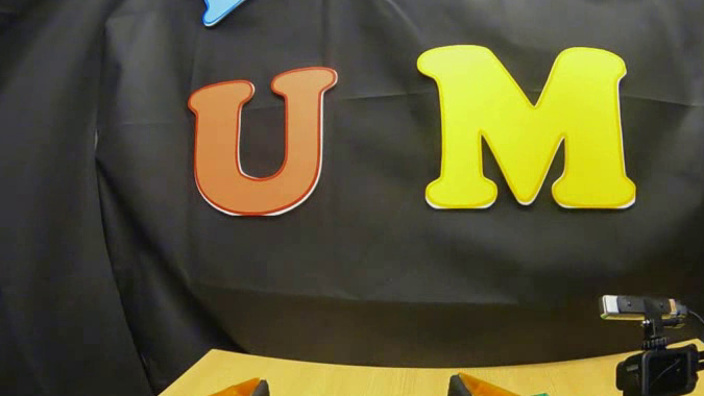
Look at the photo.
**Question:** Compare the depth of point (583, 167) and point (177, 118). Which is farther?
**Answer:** point (177, 118)

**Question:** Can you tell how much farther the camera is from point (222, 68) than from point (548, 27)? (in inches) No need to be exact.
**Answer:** 7 inches

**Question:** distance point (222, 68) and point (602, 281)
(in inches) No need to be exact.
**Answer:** 32 inches

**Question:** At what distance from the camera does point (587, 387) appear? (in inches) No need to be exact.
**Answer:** 14 inches

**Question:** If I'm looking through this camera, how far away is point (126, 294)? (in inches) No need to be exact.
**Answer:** 24 inches

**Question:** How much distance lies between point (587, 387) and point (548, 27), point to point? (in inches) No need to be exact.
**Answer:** 27 inches

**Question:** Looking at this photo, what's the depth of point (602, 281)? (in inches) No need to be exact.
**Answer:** 16 inches

